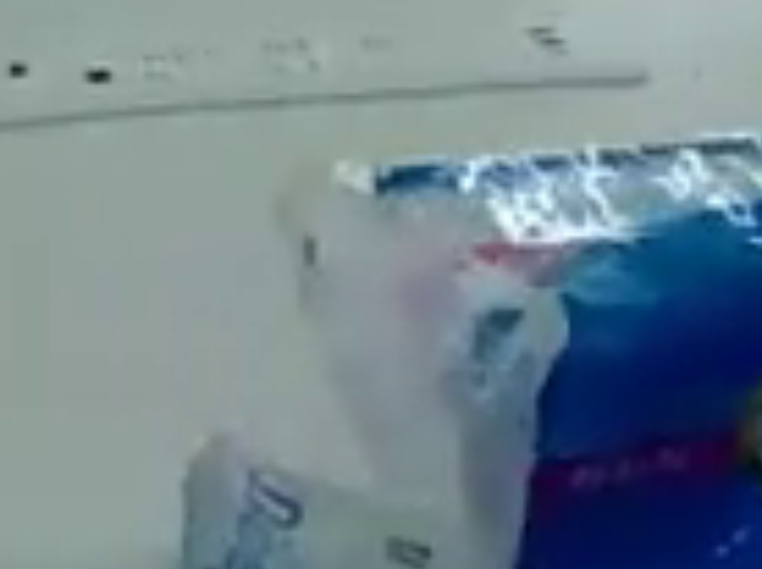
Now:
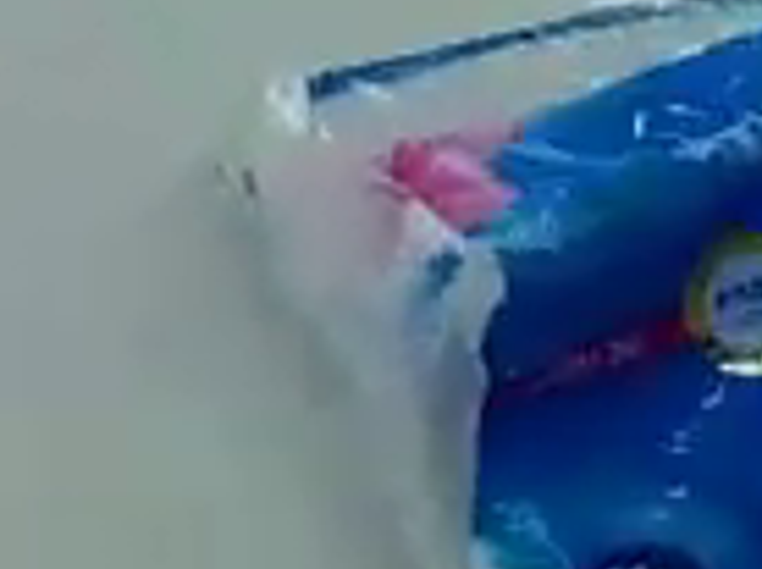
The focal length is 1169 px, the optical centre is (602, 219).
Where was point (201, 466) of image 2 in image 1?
out of view
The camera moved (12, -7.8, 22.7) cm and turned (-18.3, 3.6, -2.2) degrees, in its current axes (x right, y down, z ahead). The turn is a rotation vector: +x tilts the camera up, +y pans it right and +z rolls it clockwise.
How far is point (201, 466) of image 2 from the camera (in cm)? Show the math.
Same point in image 1: out of view, so can't triangulate
Estimated depth ≈ 13.4 cm
